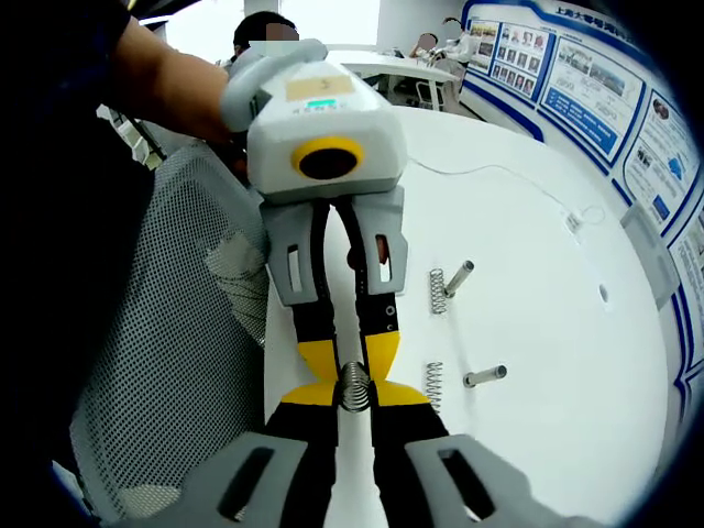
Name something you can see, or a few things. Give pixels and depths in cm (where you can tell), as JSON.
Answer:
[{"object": "small coil spring", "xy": [352, 387], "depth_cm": 11.7}, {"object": "mesh chair", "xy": [166, 331]}]

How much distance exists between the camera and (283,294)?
0.124 m

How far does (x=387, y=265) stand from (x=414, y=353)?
12.6cm

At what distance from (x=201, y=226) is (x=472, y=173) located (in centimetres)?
46.4

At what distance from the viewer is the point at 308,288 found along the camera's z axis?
125mm

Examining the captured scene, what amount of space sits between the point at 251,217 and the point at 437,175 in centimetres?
31.7

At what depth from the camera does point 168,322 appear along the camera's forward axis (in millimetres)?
145

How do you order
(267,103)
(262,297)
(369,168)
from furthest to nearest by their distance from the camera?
(262,297), (369,168), (267,103)

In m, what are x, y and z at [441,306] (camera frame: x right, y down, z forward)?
(0.094, 0.038, 0.243)

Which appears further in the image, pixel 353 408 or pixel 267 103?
pixel 353 408

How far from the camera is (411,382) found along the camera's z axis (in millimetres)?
201

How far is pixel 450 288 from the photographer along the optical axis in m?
0.239

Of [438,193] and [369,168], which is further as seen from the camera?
[438,193]

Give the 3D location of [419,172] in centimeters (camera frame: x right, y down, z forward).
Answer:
(11.4, -17.9, 37.8)

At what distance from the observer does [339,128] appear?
6.8 centimetres

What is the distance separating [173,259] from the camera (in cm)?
16.2

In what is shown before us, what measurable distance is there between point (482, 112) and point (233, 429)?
3962mm

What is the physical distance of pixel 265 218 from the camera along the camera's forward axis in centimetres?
12.3
